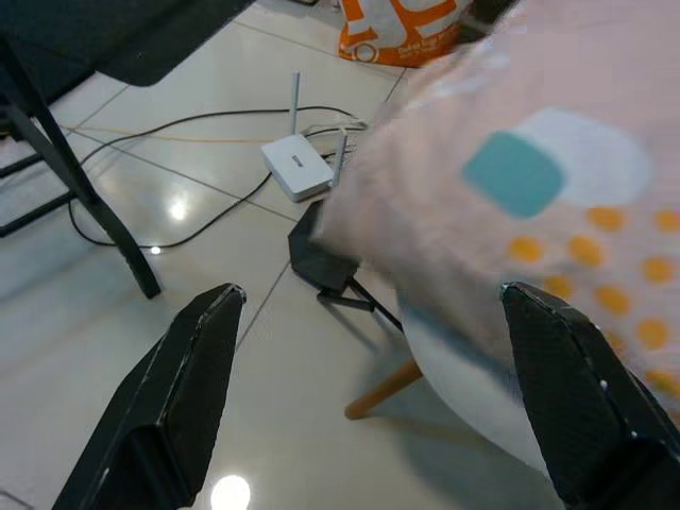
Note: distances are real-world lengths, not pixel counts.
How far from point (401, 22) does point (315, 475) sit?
3.266 ft

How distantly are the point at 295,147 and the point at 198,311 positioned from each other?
0.85m

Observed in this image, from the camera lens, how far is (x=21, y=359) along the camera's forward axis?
66.1cm

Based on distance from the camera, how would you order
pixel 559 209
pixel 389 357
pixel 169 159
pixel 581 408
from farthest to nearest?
pixel 169 159 → pixel 389 357 → pixel 559 209 → pixel 581 408

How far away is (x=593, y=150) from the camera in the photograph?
0.842 ft

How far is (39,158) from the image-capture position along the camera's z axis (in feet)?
2.46

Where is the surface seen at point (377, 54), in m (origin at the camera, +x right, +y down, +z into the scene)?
(0.090, -0.517, 1.121)

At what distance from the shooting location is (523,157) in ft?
0.87

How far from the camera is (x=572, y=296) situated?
244 millimetres

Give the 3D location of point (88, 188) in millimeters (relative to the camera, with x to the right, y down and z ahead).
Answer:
(-377, -97, 641)

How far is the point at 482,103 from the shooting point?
29.3 cm

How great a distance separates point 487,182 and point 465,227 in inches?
1.23

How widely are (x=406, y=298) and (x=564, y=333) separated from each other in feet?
0.86

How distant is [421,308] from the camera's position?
339 millimetres

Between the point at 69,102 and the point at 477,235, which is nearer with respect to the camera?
the point at 477,235

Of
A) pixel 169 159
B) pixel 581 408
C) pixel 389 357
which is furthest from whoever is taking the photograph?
pixel 169 159

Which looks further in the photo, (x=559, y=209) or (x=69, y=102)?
(x=69, y=102)

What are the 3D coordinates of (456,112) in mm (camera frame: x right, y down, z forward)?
(78, -98, 299)

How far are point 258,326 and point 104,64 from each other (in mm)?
795

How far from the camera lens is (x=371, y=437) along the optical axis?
652mm

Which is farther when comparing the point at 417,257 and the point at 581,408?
the point at 417,257

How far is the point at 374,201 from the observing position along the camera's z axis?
0.31 meters

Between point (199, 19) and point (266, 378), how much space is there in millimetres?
1013
